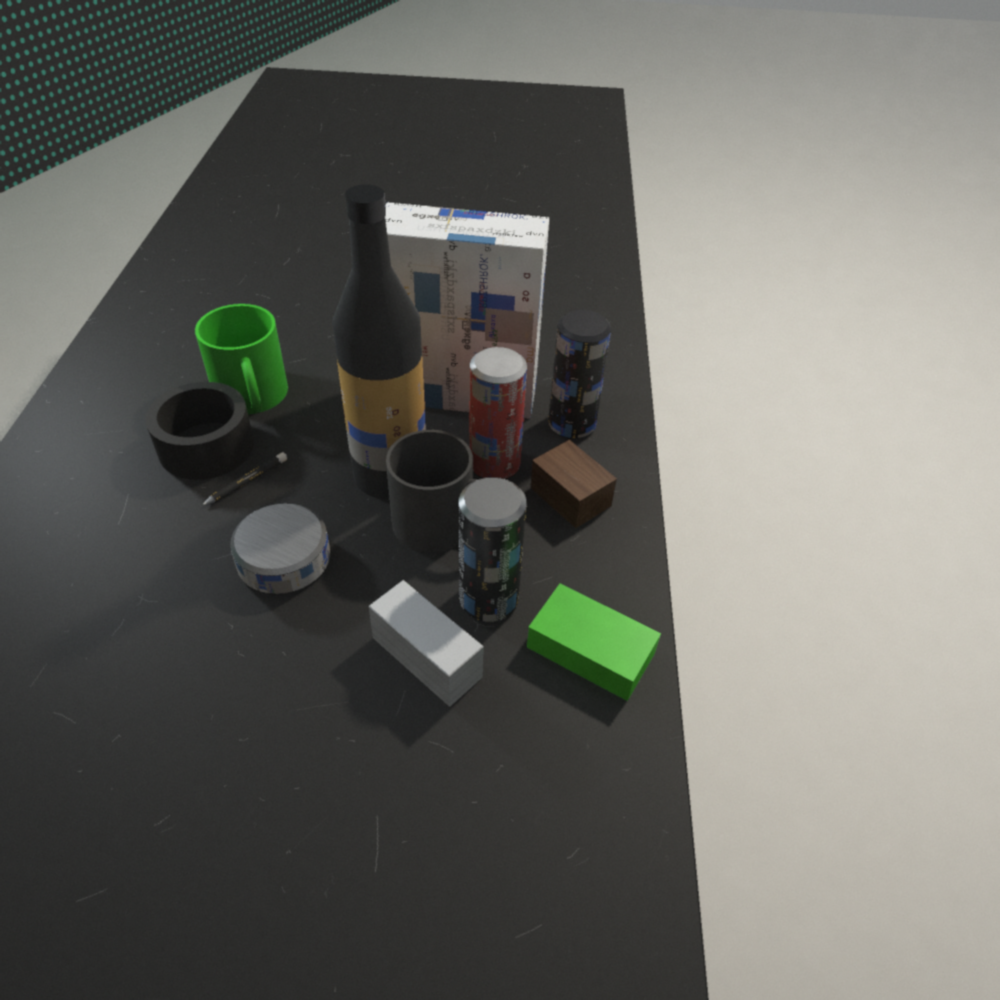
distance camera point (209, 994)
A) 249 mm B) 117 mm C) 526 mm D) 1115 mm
C) 526 mm
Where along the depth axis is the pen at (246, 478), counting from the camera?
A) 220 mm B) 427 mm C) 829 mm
C) 829 mm
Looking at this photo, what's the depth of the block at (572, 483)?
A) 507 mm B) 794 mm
B) 794 mm
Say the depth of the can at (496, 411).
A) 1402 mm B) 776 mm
B) 776 mm
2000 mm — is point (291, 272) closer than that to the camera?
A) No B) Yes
B) Yes
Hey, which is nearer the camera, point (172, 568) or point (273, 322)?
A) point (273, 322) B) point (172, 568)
B) point (172, 568)
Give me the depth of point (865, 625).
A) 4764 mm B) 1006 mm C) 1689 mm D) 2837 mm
C) 1689 mm
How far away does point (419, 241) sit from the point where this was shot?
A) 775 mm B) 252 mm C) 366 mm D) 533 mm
A) 775 mm
